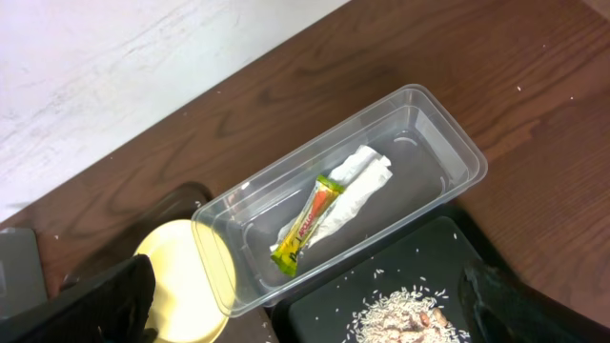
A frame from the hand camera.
(1) Determine the left-right offset of the orange-and-green wrapper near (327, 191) from the fingertips. (in millimetres)
Solution: 32 mm to the right, more or less.
(2) Estimate depth: the orange-and-green wrapper. (in millimetres)
Solution: Depth: 423 mm.
